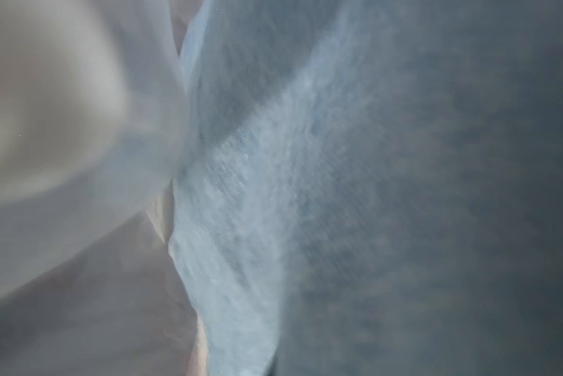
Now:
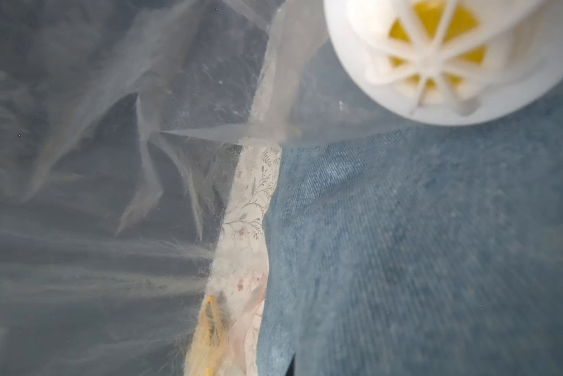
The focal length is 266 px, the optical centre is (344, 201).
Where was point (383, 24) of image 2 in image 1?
out of view
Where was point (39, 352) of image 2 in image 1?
out of view
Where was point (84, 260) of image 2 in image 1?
out of view
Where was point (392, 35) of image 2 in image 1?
out of view
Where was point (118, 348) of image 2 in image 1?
out of view
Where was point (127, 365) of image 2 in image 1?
out of view
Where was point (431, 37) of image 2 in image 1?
out of view
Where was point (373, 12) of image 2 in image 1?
out of view
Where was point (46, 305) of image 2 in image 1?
out of view
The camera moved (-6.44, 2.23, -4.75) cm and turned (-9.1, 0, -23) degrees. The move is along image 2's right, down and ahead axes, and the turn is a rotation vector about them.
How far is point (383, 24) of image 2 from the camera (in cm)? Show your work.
Same point in image 1: out of view, so can't triangulate
Estimated depth ≈ 6.7 cm
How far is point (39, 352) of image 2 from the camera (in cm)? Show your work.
Same point in image 1: out of view, so can't triangulate
Estimated depth ≈ 39.0 cm
